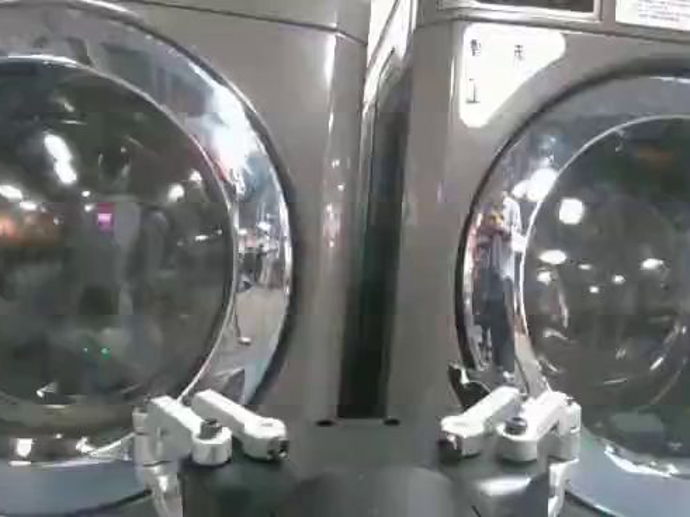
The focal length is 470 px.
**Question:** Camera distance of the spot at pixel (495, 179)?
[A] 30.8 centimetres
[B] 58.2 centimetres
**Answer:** B

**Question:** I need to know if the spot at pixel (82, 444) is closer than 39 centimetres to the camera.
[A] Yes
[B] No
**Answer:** B

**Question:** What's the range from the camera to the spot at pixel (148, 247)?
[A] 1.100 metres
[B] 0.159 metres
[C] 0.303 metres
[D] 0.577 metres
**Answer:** D

